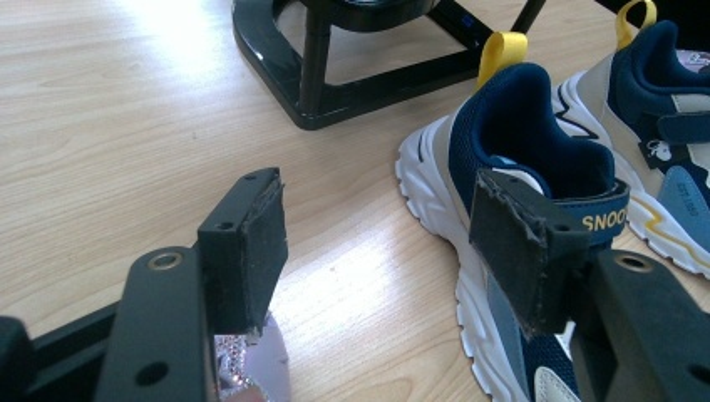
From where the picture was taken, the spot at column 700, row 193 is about 25.3 cm away.
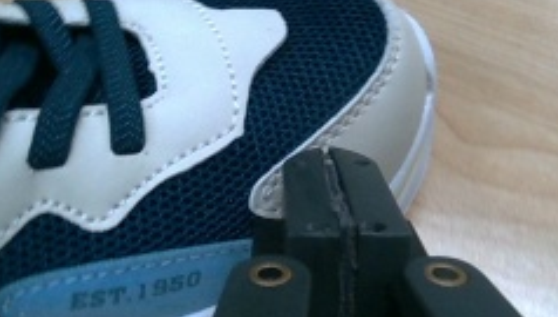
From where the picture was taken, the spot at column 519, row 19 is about 16.9 cm away.
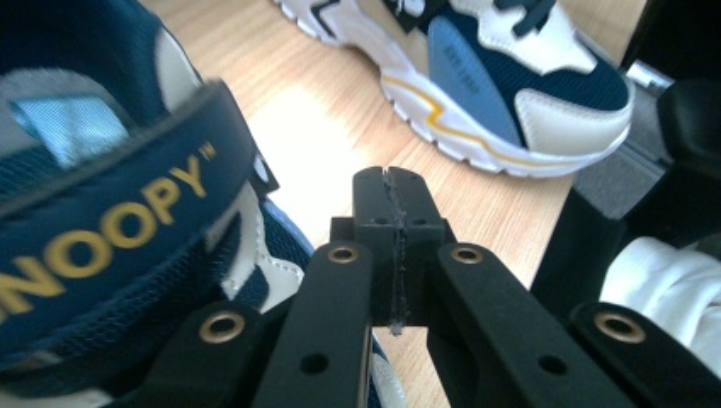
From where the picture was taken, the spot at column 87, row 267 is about 5.7 cm away.
